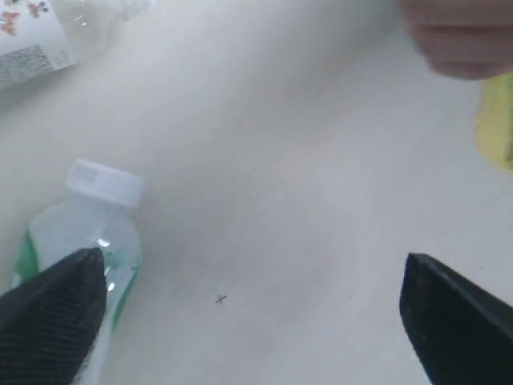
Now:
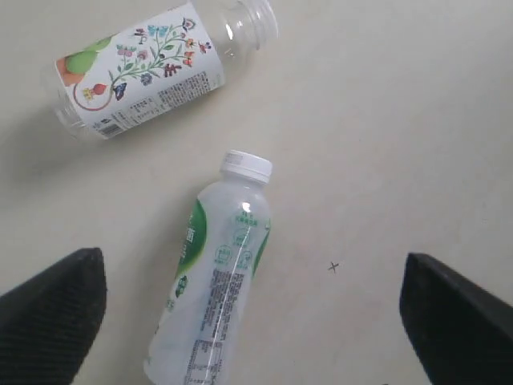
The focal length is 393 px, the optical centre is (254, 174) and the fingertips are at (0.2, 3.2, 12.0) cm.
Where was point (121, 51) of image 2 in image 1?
out of view
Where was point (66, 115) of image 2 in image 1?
out of view
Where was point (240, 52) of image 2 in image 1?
[98, 22]
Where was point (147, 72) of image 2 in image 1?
out of view
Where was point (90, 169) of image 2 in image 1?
out of view
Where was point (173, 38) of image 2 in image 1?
out of view
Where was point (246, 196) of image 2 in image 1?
[102, 228]
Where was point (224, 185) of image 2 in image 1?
[69, 211]
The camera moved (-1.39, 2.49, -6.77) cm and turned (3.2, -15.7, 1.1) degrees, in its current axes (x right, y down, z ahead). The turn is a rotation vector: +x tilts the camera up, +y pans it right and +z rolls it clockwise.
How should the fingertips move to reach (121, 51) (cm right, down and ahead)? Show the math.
Match in image 1: out of view, so can't triangulate
Estimated depth: about 28.5 cm
Right of the camera = (x - centre x) * depth / focal length = (121 - 254) * 28.5 / 393 = -9.6 cm
Down from the camera = (y - centre y) * depth / focal length = (51 - 174) * 28.5 / 393 = -8.9 cm
From the fingertips = (right, down, depth) - fingertips = (-9.6, -8.9, 28.5) - (0.2, 3.2, 12.0) = (-9.8, -12.1, 16.5) cm
Between the fingers? no
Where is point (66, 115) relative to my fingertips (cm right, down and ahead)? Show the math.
Match in image 1: out of view, so can't triangulate
Estimated depth: about 28.1 cm
Right of the camera = (x - centre x) * depth / focal length = (66 - 254) * 28.1 / 393 = -13.4 cm
Down from the camera = (y - centre y) * depth / focal length = (115 - 174) * 28.1 / 393 = -4.2 cm
From the fingertips = (right, down, depth) - fingertips = (-13.4, -4.2, 28.1) - (0.2, 3.2, 12.0) = (-13.6, -7.4, 16.1) cm
Between the fingers? no
